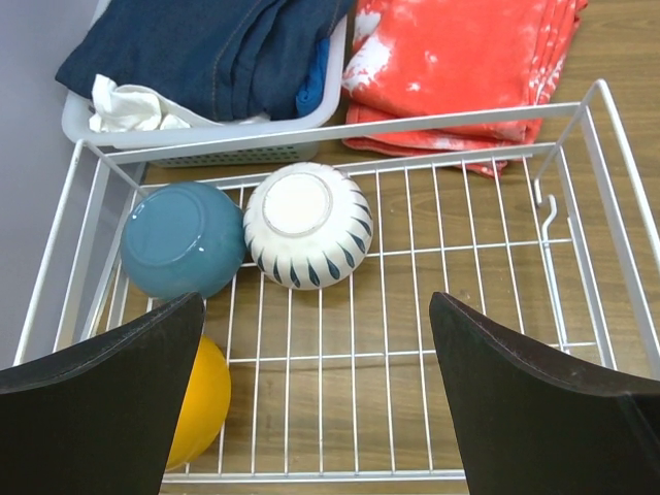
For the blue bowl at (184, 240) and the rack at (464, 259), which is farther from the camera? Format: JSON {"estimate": "rack"}
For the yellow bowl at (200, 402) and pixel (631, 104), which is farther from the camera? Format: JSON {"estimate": "pixel (631, 104)"}
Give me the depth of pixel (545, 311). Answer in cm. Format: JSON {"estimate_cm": 35.6}
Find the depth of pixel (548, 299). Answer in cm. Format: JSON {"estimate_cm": 35.9}
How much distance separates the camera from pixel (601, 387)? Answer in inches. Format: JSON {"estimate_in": 2.5}
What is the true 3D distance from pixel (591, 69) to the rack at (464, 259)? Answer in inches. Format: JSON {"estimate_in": 10.5}
